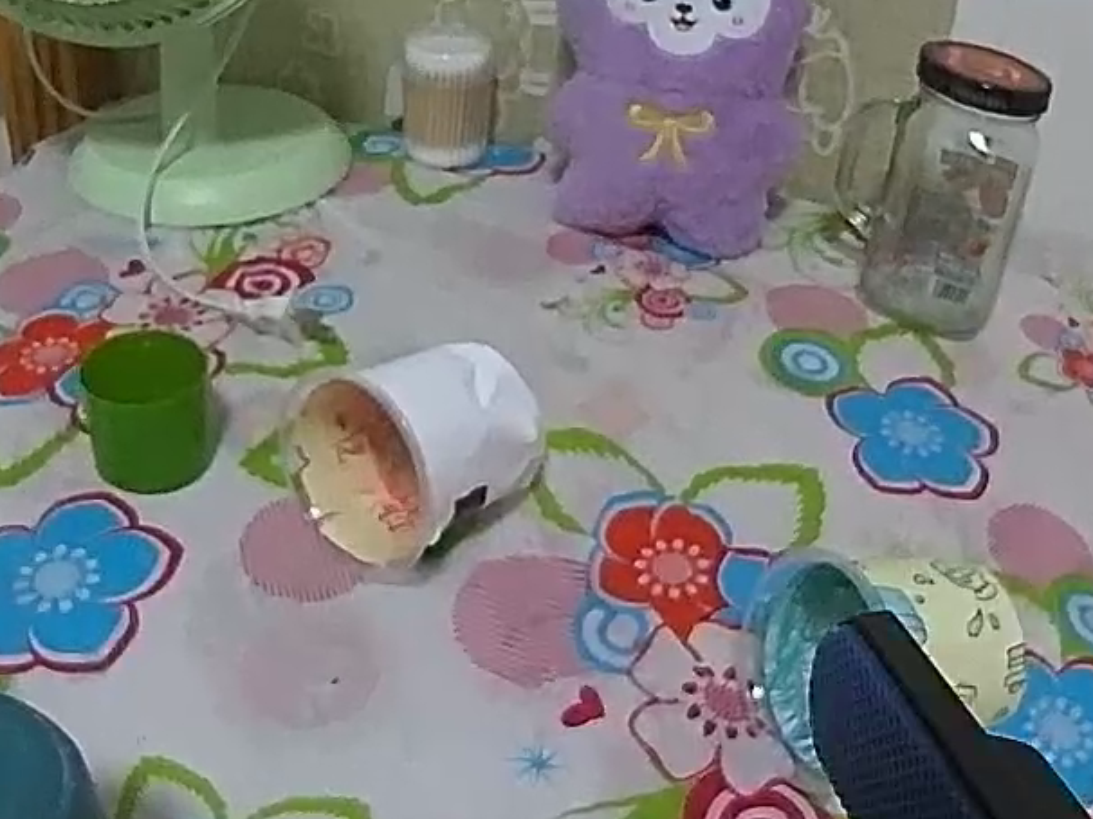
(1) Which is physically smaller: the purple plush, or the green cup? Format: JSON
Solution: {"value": "green cup"}
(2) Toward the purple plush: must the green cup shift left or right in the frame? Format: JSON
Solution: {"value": "right"}
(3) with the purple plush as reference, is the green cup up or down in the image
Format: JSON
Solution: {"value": "down"}
